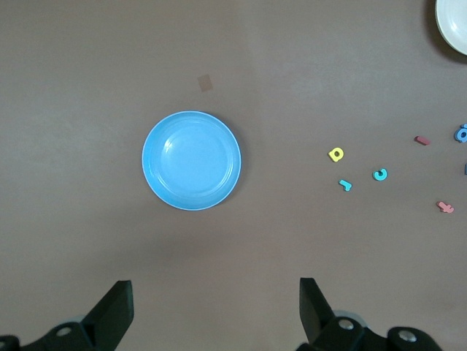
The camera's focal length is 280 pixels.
(1) For the fingers to point straight at the blue plate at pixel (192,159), how much horizontal and vertical travel is needed?
A) 79 mm left, 66 mm down B) 79 mm right, 66 mm up C) 79 mm left, 66 mm up D) 79 mm right, 66 mm down
Solution: C
